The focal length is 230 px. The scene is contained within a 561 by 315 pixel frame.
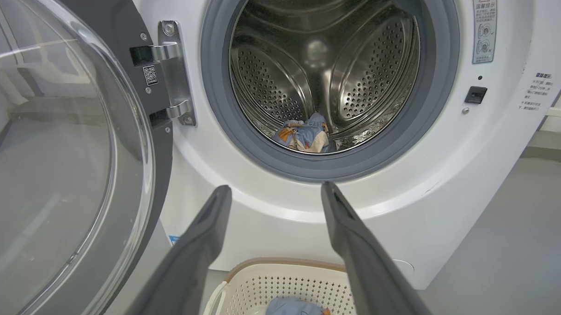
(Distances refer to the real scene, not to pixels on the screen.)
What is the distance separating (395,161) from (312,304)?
31.3 centimetres

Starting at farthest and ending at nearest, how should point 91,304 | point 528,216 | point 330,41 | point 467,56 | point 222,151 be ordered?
point 528,216 > point 330,41 > point 222,151 > point 467,56 > point 91,304

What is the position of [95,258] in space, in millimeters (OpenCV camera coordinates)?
(-161, 89, 193)

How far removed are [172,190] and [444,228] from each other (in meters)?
0.467

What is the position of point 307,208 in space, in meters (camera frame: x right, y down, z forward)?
(0.046, 0.090, 0.402)

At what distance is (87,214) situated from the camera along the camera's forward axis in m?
0.209

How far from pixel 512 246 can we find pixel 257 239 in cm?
72.6

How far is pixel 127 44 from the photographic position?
209 mm

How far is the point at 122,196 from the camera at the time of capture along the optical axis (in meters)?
0.206

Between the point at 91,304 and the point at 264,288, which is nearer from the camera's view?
the point at 91,304

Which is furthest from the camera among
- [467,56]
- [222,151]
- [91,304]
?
[222,151]

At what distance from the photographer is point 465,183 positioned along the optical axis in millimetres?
325

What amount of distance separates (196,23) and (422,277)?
59.6 centimetres

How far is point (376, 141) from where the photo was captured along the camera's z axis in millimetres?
362

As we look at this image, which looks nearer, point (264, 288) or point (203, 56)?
point (203, 56)

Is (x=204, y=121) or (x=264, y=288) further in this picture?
(x=264, y=288)

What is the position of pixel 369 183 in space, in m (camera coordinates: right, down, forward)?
(0.143, 0.043, 0.363)

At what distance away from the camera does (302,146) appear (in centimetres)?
47.3

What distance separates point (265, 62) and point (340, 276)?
0.516 meters

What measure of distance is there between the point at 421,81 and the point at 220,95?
10.62 inches

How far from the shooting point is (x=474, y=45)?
243mm

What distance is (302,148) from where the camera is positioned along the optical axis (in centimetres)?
47.4

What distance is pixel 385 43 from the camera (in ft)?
1.748
